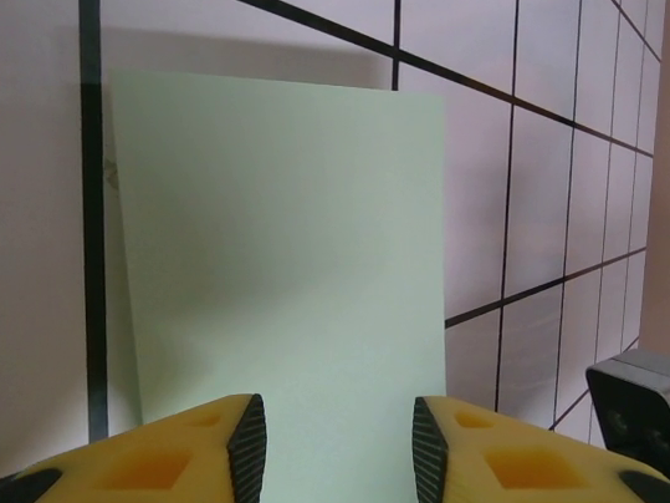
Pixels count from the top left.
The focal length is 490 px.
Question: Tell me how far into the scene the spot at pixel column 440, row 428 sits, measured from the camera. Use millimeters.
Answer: 77 mm.

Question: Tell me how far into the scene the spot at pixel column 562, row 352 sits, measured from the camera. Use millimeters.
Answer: 336 mm.

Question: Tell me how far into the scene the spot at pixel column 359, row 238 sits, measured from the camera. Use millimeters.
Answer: 134 mm.

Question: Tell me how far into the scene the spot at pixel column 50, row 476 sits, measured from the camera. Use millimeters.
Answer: 64 mm.

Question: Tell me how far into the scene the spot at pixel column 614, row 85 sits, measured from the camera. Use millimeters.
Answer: 384 mm.

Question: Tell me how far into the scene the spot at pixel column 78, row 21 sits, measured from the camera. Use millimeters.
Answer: 88 mm.

